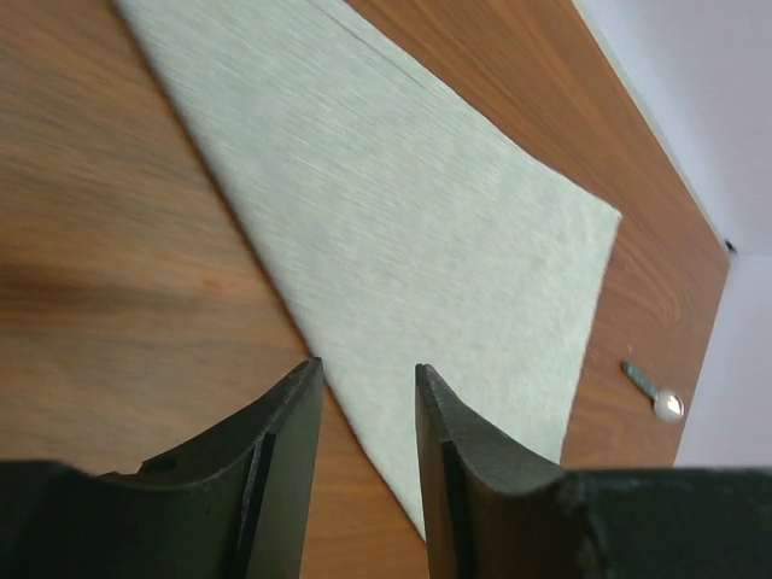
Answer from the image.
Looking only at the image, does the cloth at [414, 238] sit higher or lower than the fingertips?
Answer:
The cloth at [414, 238] is higher in the image.
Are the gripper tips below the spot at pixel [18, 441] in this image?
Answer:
No.
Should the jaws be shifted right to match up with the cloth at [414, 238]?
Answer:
Yes
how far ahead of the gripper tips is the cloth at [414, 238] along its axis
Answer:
13.9 cm along the approach axis.
